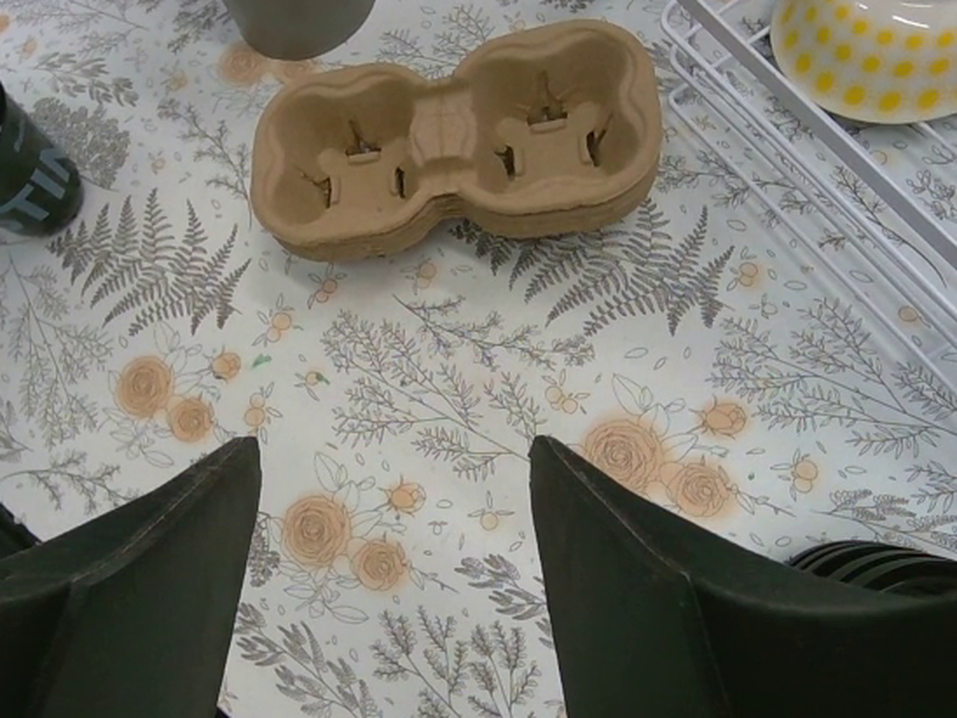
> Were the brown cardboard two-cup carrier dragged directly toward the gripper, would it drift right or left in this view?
left
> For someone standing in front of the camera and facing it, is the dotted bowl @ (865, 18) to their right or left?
left
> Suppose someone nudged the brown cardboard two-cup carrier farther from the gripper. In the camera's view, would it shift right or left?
right
